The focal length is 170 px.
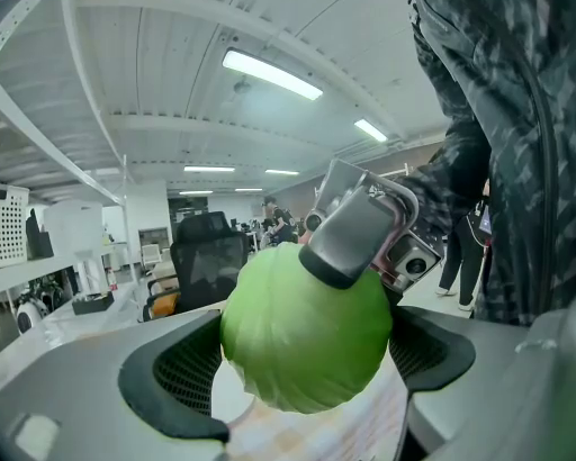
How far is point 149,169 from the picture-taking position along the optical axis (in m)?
3.76

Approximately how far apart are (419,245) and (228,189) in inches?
220.23

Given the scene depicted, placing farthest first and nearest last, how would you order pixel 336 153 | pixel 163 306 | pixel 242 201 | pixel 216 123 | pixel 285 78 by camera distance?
1. pixel 242 201
2. pixel 336 153
3. pixel 216 123
4. pixel 285 78
5. pixel 163 306

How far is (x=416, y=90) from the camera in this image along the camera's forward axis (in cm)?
176.7

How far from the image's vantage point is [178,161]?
3.80 m

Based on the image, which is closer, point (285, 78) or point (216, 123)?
point (285, 78)

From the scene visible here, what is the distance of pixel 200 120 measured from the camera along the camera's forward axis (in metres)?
2.42

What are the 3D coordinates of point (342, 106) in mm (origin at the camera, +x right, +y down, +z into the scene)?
(911, -2136, 2405)

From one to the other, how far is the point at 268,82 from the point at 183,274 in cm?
240.8

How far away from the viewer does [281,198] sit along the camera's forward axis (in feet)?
18.23

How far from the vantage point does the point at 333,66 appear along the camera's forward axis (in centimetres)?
149.2

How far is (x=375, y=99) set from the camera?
2161mm

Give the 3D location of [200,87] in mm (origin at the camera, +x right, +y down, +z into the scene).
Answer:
(-1175, -1841, 1678)

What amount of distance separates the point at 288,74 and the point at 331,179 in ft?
6.34

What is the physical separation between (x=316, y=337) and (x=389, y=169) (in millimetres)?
4906

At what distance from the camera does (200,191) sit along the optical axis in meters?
4.95

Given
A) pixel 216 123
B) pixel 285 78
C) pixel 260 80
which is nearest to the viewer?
pixel 285 78

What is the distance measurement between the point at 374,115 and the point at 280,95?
1.72 m

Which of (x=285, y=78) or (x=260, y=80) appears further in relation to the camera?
(x=260, y=80)

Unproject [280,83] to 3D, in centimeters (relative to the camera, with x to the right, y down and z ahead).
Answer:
(-10.4, -156.5, 146.1)

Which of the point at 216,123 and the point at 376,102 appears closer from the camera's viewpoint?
the point at 376,102

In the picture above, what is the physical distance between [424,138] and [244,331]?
486.5cm

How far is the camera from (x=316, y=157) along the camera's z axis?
15.157 feet
